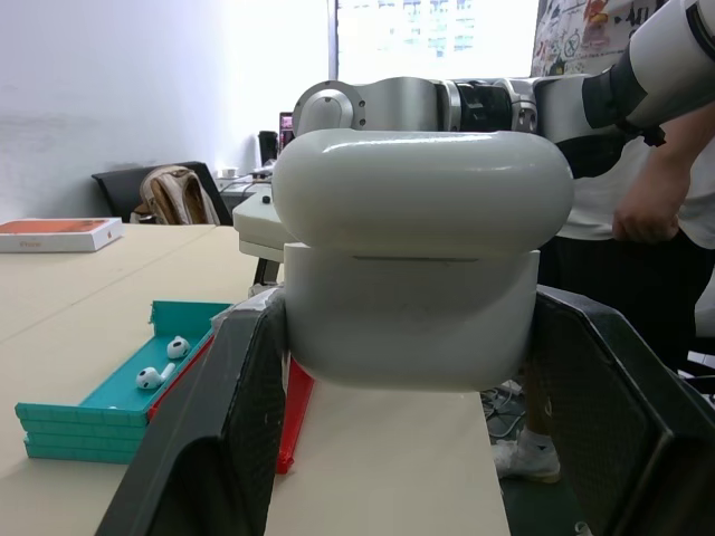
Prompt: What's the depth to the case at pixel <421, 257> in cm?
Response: 8.0 centimetres

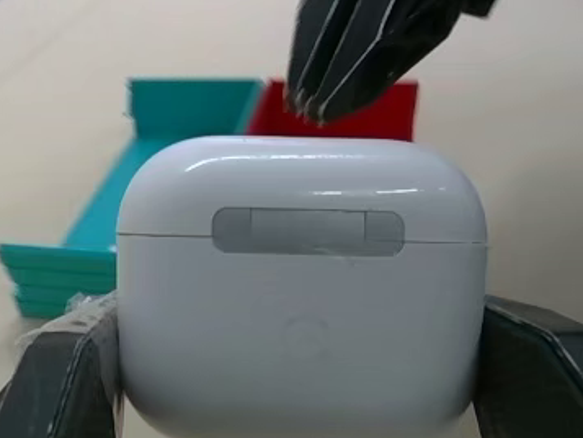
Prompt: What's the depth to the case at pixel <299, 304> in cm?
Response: 8.6 centimetres

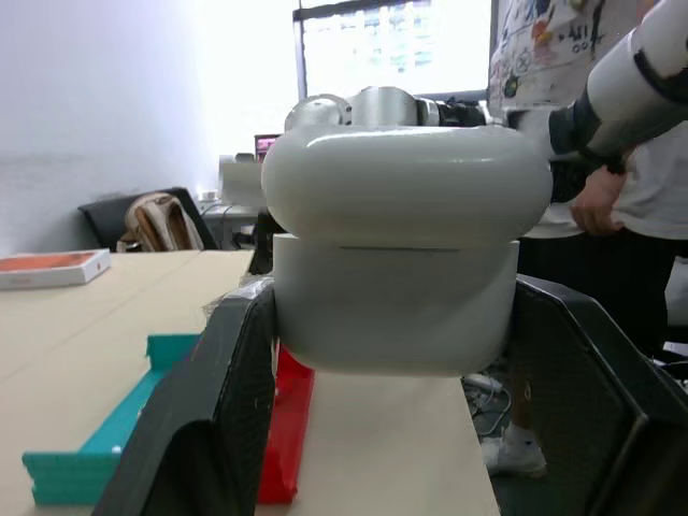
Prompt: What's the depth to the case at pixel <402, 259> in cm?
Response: 8.3 centimetres

